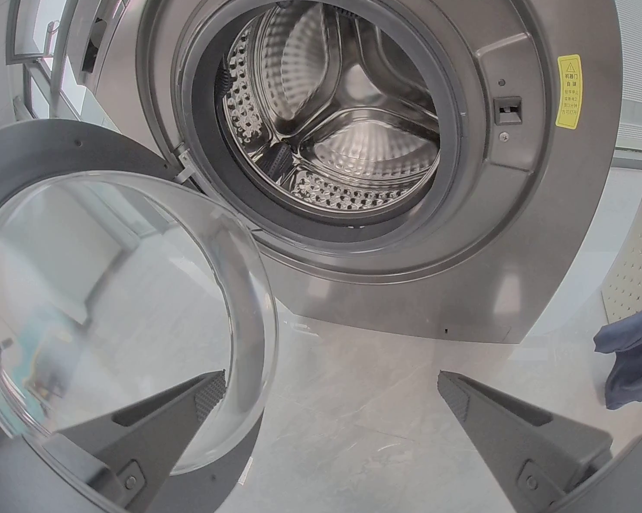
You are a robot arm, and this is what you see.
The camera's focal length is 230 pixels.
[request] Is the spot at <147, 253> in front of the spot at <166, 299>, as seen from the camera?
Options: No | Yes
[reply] No
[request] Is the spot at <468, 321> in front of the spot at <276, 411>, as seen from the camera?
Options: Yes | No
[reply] Yes
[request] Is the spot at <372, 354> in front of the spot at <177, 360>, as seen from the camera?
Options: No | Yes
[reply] Yes
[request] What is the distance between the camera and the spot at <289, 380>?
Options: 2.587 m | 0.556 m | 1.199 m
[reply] 0.556 m
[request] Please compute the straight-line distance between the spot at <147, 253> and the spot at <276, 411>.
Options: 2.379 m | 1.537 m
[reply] 2.379 m
